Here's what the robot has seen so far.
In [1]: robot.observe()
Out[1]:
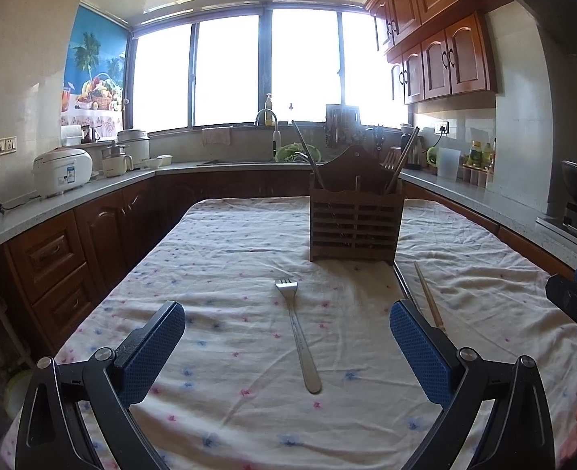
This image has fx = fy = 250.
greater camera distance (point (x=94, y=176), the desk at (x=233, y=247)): point (x=94, y=176)
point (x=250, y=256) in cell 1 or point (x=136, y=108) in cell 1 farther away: point (x=136, y=108) in cell 1
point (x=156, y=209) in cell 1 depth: 1.4 meters
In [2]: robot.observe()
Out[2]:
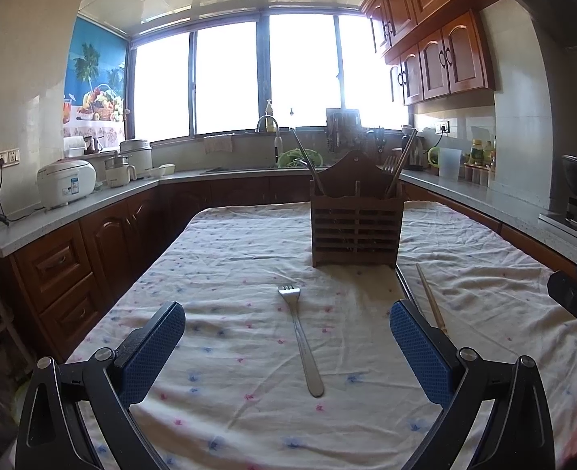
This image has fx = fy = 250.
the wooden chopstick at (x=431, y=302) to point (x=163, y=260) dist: 0.5 meters
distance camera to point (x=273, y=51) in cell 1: 1.7 meters
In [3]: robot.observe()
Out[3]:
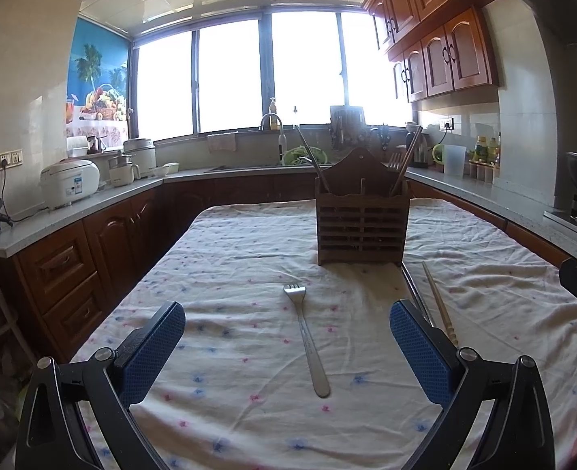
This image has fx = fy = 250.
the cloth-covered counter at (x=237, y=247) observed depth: 0.5 meters
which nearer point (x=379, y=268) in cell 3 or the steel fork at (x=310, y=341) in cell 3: the steel fork at (x=310, y=341) in cell 3
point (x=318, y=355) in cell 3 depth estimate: 0.2 meters
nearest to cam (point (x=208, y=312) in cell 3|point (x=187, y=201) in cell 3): point (x=208, y=312) in cell 3
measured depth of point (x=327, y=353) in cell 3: 0.2 meters
